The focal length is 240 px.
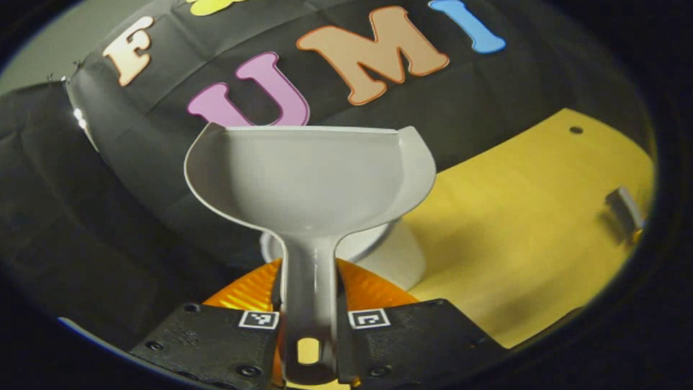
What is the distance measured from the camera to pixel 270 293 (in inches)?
3.54

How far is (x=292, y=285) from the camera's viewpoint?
104 millimetres

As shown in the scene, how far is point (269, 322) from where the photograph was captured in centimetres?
6.3

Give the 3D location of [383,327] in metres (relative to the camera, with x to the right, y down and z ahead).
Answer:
(0.014, 0.051, 0.064)

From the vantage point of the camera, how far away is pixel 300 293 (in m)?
0.101

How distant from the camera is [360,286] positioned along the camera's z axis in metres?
0.103

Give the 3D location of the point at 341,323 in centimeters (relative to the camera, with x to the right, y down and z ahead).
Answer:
(0.0, 5.3, 7.0)

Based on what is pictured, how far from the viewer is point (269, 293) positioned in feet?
0.295

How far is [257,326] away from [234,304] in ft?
0.086

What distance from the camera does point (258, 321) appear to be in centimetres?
6.3

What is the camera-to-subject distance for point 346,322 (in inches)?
2.77

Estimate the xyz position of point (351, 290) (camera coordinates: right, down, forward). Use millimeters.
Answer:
(4, 51, 100)

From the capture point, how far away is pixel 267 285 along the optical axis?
3.79 inches
